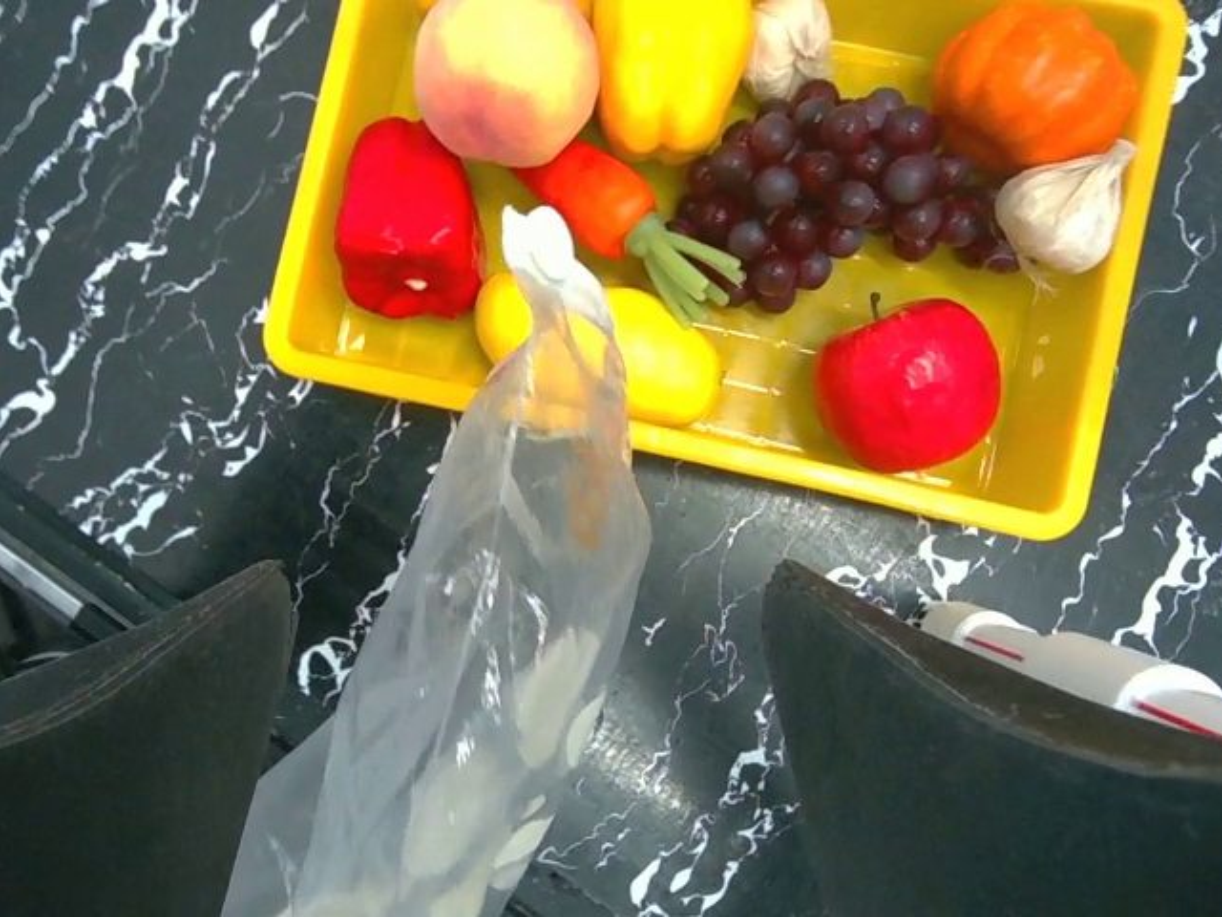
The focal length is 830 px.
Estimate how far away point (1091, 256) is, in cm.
34.8
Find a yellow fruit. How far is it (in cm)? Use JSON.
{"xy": [669, 365], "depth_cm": 37.6}
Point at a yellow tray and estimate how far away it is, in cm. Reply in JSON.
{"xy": [1039, 459], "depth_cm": 37.4}
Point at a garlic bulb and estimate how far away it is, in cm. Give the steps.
Location: (1060, 213)
Endpoints: (1056, 162), (1101, 261)
Span in pixels = √((1101 - 1056)² + (261 - 162)²) = 109 px
Actual span ≈ 4.6 cm
Distance from the camera = focal length · actual span / span in pixels = 830 · 4.6 / 109 = 35.0 cm
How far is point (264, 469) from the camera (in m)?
0.44
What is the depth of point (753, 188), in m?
0.38
